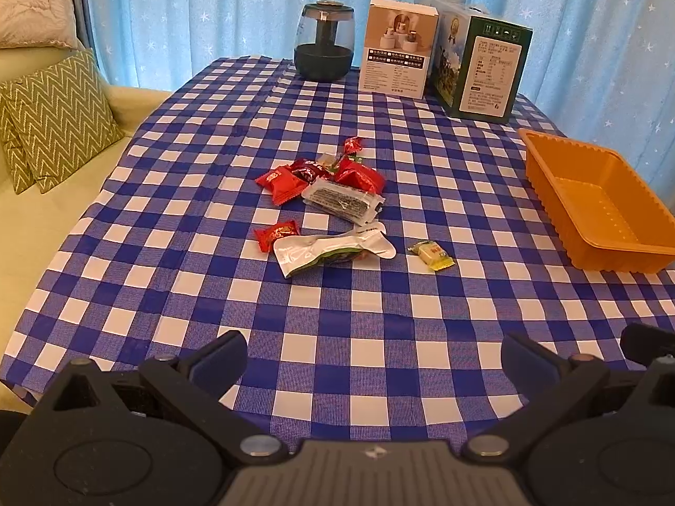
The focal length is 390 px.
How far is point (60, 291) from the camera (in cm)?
28.9
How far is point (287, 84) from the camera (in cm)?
71.8
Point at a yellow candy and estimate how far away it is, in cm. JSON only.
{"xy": [431, 254], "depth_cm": 39.3}
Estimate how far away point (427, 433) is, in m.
0.259
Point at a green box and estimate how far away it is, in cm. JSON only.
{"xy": [485, 61], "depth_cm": 62.5}
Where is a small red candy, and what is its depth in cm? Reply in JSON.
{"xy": [276, 234], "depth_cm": 37.8}
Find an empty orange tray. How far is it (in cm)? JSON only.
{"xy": [661, 250], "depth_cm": 36.9}
